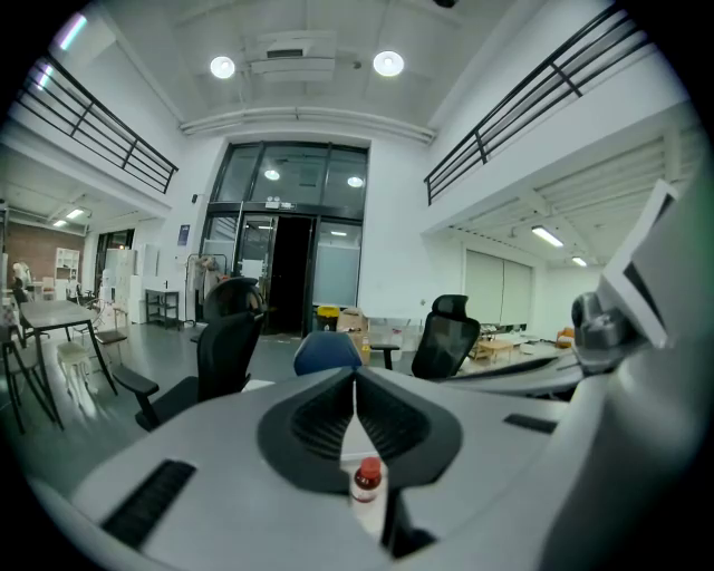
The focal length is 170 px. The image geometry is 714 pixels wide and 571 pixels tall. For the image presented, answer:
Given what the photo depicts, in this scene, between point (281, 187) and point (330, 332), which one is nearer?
point (330, 332)

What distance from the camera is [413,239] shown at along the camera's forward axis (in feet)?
10.65

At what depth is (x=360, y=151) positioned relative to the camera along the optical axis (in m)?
3.41

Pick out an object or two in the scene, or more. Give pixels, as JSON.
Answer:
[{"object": "small bottle", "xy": [365, 482]}]

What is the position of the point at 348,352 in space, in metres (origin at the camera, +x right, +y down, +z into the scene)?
(-0.047, 0.434, 1.059)

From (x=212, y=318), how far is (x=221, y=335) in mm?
58

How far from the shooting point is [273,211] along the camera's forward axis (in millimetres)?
3017

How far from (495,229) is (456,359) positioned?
355.4 centimetres

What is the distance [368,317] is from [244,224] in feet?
10.03

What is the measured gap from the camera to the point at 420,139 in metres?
3.08

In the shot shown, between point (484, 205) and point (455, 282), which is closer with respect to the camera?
point (484, 205)

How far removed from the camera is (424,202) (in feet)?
10.75

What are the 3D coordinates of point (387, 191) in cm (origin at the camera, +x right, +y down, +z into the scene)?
(65.6, -196.9, 317.2)

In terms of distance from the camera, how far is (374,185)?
3134 mm

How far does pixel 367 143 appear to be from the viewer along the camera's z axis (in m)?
3.20

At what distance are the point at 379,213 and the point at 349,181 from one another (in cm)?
110.4

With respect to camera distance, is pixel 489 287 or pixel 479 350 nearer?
pixel 479 350

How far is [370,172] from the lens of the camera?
311.9 cm
